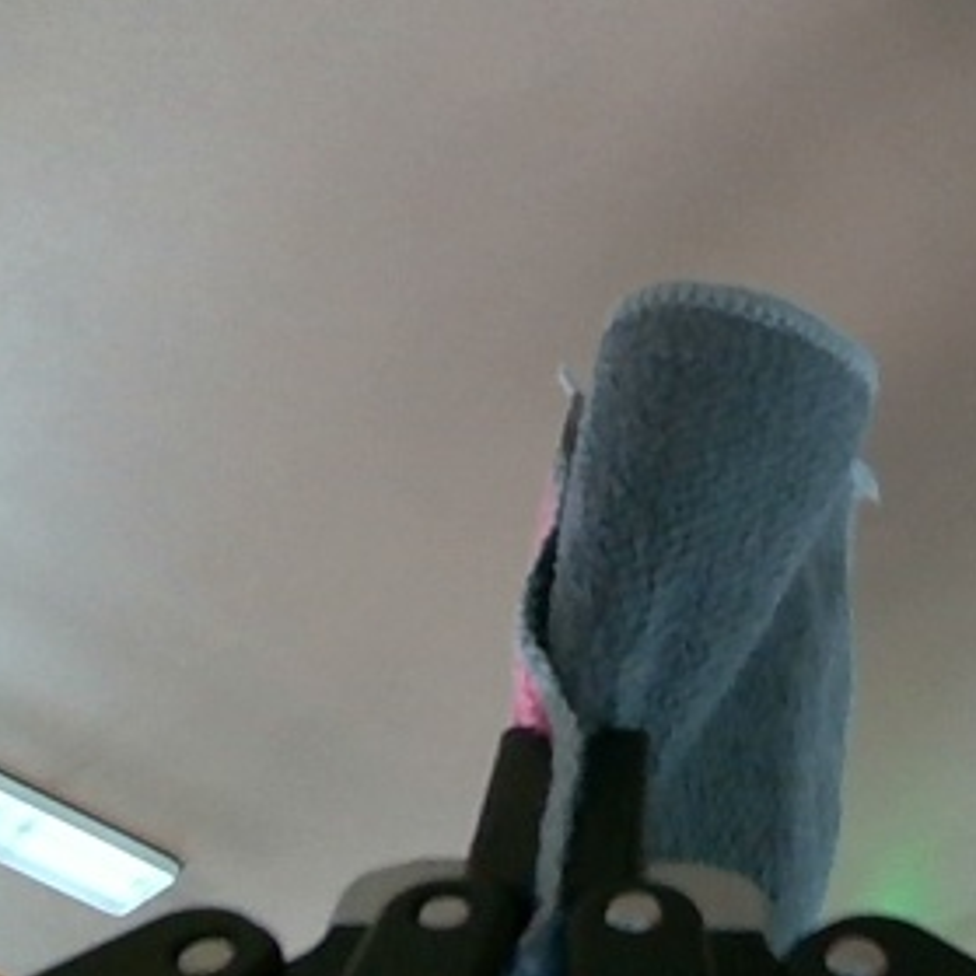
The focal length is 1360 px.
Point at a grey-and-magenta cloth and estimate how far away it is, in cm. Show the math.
Position in the image: (687, 610)
Endpoints: (524, 707), (844, 733)
Size in the image = sqrt((844 - 524)^2 + (733 - 707)^2) = 321 px
True size: about 3.9 cm
Distance from the camera = focal length * true size / size in the image = 1360 * 3.9 / 321 = 16.5 cm
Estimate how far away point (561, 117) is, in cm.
42.6
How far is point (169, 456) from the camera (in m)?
0.581
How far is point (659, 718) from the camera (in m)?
0.151
